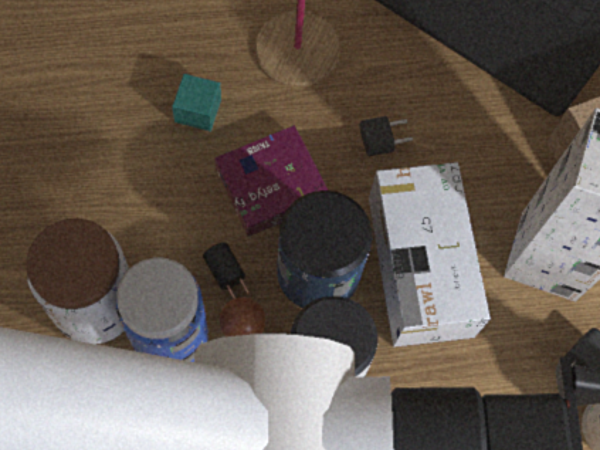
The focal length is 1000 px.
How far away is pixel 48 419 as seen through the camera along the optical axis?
18.77 inches

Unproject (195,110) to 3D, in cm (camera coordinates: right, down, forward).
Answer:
(-9.6, -10.5, 91.3)

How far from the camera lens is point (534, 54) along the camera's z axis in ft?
3.197

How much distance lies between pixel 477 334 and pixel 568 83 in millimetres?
263

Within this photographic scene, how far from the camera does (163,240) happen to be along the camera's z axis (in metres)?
0.907

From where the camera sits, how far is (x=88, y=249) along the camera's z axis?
77.4cm

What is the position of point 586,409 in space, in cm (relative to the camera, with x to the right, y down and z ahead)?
(24.2, 15.6, 86.7)

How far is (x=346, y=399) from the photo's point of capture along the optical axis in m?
0.571

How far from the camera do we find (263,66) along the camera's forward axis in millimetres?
963

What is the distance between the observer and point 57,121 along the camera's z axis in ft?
3.093

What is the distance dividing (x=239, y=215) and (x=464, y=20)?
0.298 m

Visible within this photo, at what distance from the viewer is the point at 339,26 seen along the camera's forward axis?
3.250 ft

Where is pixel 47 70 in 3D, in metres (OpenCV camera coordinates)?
(-0.245, -0.150, 0.961)

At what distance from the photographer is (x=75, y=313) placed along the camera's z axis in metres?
0.775
